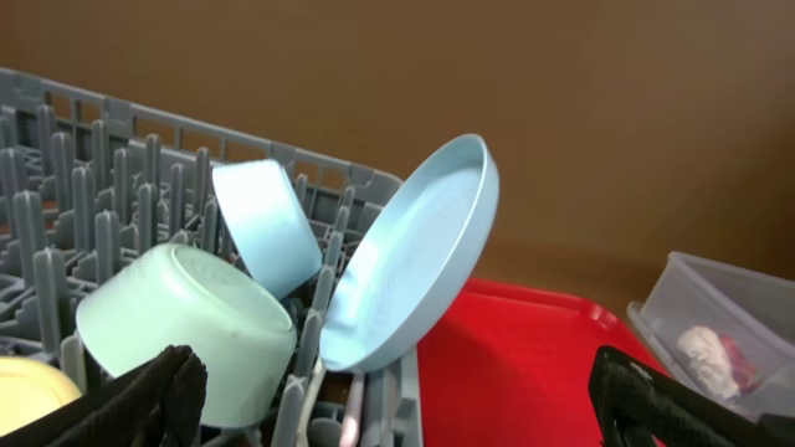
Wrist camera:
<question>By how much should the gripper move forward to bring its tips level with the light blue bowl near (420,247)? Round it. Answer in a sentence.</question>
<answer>Ignoring sideways offset, the light blue bowl near (420,247) is ahead of the fingertips along the gripper's axis by 20 centimetres.</answer>
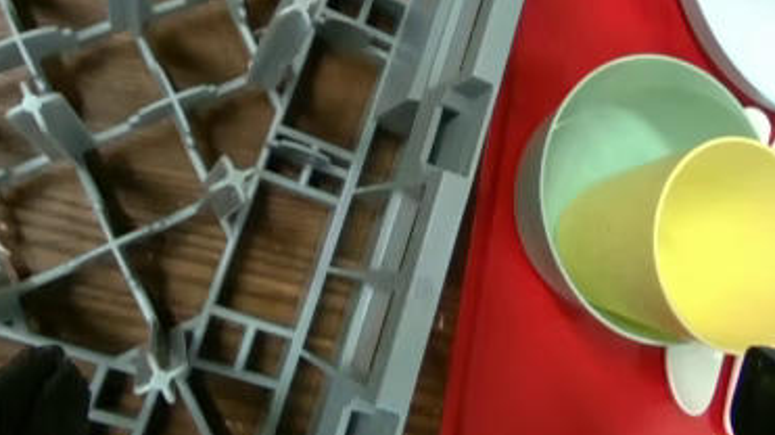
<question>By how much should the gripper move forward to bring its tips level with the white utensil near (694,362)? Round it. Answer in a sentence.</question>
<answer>Ignoring sideways offset, the white utensil near (694,362) is ahead of the fingertips along the gripper's axis by 17 centimetres.</answer>
